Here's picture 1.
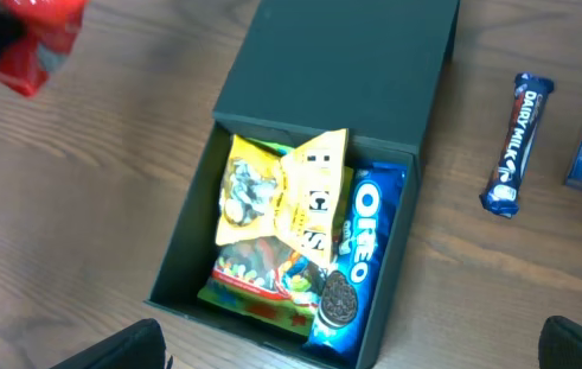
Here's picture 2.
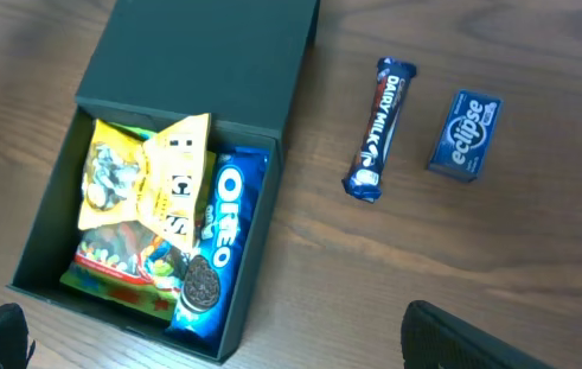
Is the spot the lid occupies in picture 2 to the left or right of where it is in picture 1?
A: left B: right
A

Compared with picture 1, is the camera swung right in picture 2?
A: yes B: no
A

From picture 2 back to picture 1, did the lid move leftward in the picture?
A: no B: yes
A

